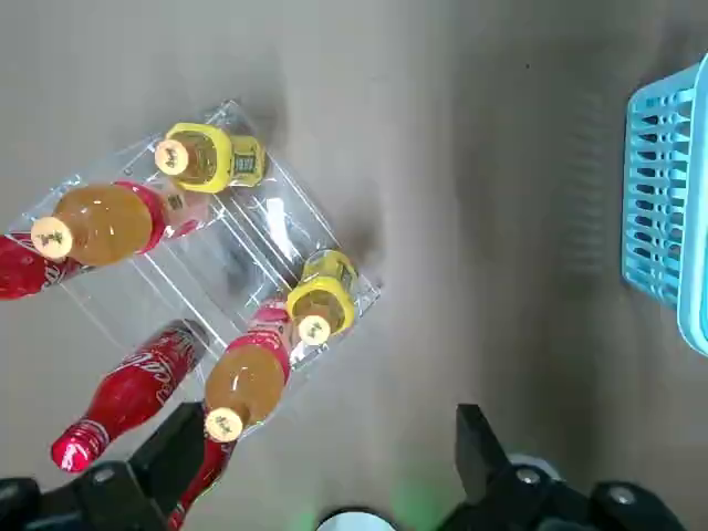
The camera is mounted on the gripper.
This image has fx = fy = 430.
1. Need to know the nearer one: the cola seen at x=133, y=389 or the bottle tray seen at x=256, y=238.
The cola.
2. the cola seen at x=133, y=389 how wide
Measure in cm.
4.8 centimeters.
